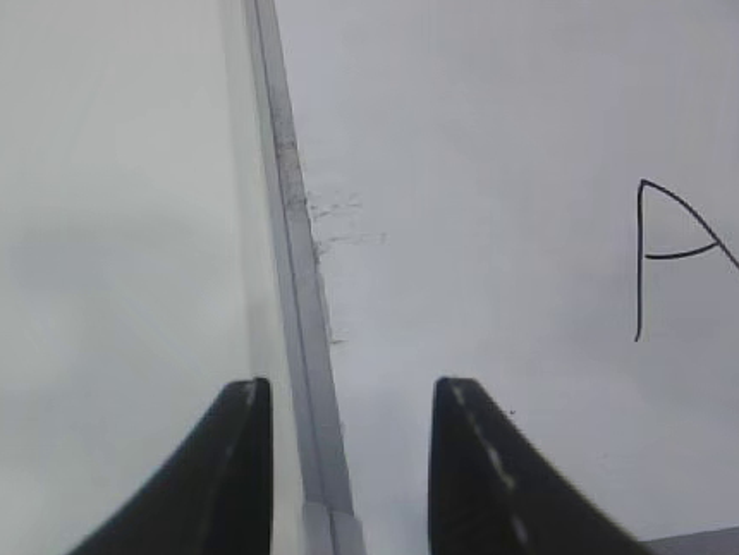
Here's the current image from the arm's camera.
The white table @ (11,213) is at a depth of 15.5 in.
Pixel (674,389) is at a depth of 13.5 in.
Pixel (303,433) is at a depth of 13.0 in.
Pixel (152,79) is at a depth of 17.7 in.
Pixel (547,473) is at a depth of 3.7 in.
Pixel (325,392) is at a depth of 13.3 in.
